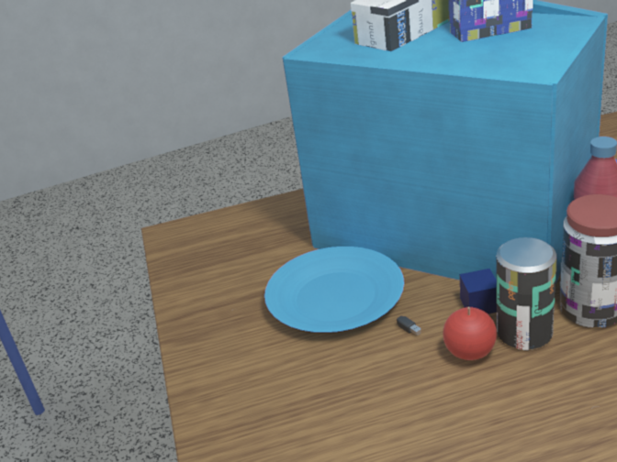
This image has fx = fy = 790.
[request] distance from camera to pixel 339,279?
[reply] 1.083 m
[request] Check whether the distance from the camera to the plug at 408,325 is below 0.5 m. Yes or no?
[reply] No
[request] Say whether the jar at 596,260 is located less than 0.6 m from the camera that shot this. Yes or no?
[reply] No
[request] Give me the direct distance from the can at 525,292 to pixel 95,423.
[reply] 1.532 m
[request] The plate at 334,289 nearer to the lens than pixel 95,423? Yes or no?
[reply] Yes
[request] Find which of pixel 518,327 and pixel 442,290 lies farther from the camera.
[reply] Pixel 442,290
[request] Would you say the can at 525,292 lies more than 0.41 m from where the camera is? Yes or no?
[reply] Yes
[request] Tell me which of pixel 524,136 and pixel 383,188 sits nearer to the lens.
[reply] Pixel 524,136
